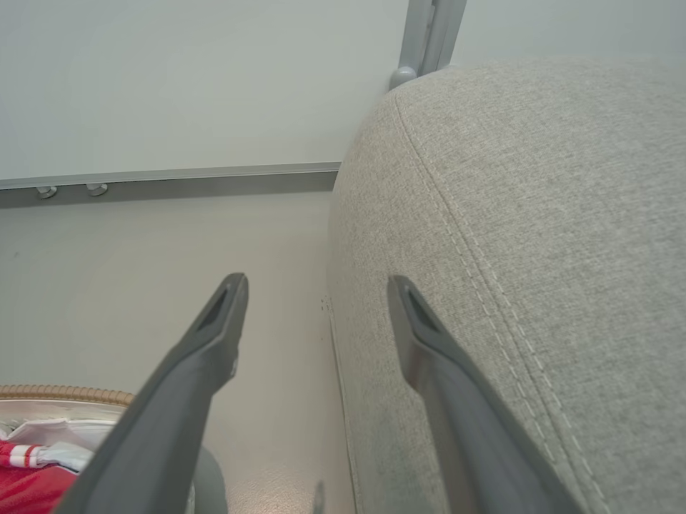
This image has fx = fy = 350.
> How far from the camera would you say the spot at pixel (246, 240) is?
The range from the camera to the spot at pixel (246, 240) is 25 in.
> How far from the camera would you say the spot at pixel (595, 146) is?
The range from the camera to the spot at pixel (595, 146) is 7 in.
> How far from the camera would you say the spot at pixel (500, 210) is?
The range from the camera to the spot at pixel (500, 210) is 7 in.
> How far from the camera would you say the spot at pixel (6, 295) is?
The range from the camera to the spot at pixel (6, 295) is 20 in.
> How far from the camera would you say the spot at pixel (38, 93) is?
The range from the camera to the spot at pixel (38, 93) is 20 in.
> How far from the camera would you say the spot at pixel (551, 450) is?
The range from the camera to the spot at pixel (551, 450) is 4 in.
